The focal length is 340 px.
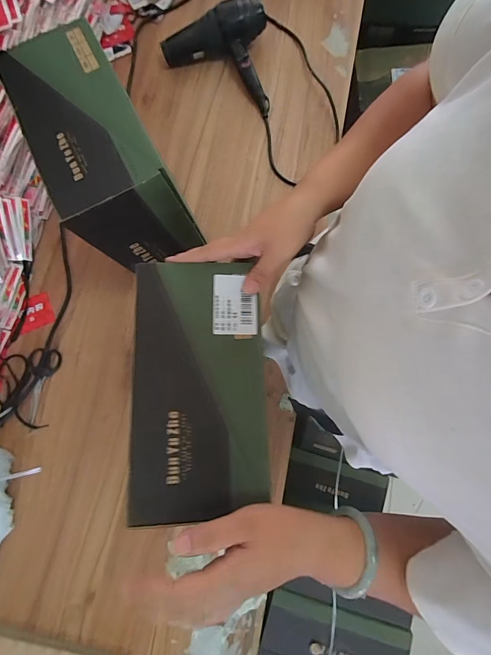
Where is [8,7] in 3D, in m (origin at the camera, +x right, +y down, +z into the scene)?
(-0.400, -0.551, 0.597)

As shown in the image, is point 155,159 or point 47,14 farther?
point 47,14

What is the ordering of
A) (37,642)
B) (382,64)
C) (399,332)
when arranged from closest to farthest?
(399,332) < (37,642) < (382,64)

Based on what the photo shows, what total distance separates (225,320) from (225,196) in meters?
0.452

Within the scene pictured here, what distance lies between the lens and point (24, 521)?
0.659 metres

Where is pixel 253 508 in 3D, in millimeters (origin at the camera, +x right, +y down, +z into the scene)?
(9, 148, 287)

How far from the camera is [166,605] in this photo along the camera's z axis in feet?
1.958

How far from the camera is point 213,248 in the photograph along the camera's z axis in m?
0.356

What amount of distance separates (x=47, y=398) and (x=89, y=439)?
118 millimetres

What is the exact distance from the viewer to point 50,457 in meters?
0.679

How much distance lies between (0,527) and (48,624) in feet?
0.609

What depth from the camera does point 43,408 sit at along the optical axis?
0.695 metres

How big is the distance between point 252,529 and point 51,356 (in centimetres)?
59.2

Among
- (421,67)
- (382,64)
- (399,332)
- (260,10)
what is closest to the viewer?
(399,332)

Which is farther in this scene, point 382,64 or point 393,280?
point 382,64

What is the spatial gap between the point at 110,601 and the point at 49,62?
0.811 meters

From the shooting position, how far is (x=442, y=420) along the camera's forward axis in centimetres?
19.1

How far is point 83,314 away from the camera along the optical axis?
0.706m

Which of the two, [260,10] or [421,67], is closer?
[421,67]

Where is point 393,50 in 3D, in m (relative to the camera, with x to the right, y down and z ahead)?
(0.533, -0.984, 1.131)

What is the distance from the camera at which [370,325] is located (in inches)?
9.36

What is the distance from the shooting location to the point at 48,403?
69.4cm

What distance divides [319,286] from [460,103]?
17.1 cm
